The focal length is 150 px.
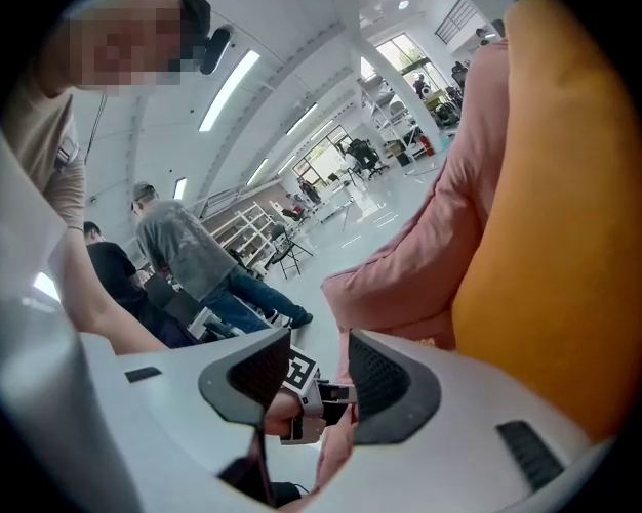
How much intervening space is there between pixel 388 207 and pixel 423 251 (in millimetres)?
2032

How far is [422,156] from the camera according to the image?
2.524 meters

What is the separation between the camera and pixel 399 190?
218.0cm

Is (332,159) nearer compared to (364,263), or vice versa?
(364,263)

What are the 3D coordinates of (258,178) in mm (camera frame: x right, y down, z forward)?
(-1946, -2457, 4412)

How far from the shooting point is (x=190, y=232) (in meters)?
0.763

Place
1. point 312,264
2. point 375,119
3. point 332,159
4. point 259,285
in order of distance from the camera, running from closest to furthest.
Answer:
point 259,285
point 312,264
point 375,119
point 332,159

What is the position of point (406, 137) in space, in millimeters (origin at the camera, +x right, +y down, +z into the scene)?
(1725, -2387, 2455)

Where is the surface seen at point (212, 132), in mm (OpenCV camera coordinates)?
(-1944, -2244, 2016)

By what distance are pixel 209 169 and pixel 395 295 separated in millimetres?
4416

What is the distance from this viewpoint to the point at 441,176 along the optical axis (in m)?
0.247

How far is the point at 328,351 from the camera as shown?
96.6 centimetres

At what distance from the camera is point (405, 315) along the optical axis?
31.6 cm

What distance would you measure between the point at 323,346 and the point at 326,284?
0.825 metres

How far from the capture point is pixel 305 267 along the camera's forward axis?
8.172 ft

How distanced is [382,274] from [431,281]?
0.101m

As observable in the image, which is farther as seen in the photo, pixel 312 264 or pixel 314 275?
pixel 312 264

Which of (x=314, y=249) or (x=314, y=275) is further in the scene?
(x=314, y=249)

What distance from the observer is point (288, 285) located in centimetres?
240.4

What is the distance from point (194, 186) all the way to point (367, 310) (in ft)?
14.817

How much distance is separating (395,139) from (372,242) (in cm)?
285.8

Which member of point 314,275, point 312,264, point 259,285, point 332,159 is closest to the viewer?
point 259,285

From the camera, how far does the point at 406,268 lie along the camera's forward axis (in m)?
0.291
